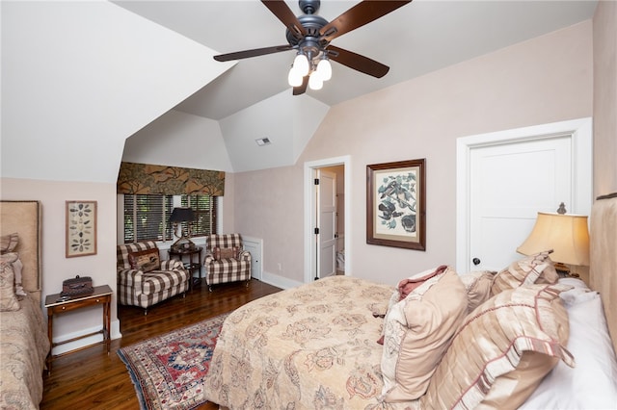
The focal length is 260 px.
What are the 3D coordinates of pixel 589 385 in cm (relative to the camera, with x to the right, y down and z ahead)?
(79, 51, 72)

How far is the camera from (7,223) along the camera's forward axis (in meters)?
2.31

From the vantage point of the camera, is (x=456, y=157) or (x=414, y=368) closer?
(x=414, y=368)

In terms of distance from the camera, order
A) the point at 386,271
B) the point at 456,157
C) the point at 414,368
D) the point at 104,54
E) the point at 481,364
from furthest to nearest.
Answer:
the point at 386,271 > the point at 456,157 > the point at 104,54 > the point at 414,368 > the point at 481,364

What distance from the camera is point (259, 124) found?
12.8ft

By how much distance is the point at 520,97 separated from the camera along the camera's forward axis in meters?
2.19

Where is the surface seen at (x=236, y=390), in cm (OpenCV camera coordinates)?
(-43, 111, 154)

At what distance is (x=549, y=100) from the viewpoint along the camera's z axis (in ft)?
6.77

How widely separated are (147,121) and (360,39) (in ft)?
7.02

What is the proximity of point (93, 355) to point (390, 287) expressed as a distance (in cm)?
291

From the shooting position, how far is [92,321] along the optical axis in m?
2.76

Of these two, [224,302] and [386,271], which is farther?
[224,302]

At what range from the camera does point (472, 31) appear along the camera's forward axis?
2.05 metres

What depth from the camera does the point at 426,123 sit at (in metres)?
2.72

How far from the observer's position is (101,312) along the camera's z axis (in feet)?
9.19

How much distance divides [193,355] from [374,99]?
3388mm

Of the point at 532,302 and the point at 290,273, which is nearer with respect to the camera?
the point at 532,302

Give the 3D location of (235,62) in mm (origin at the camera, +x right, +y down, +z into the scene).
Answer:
(-723, -1422, 2559)

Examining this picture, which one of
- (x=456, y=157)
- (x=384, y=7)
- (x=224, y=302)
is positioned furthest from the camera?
(x=224, y=302)

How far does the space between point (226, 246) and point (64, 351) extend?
2528 mm

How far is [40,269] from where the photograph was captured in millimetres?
2457

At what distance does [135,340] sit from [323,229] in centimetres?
278

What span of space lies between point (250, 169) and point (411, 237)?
3223 mm
